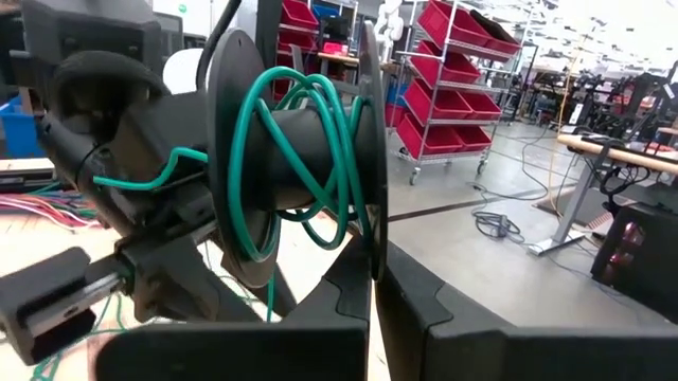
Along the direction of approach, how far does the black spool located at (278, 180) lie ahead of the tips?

About 14 millimeters, forward only.

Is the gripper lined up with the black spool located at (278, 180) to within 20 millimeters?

No

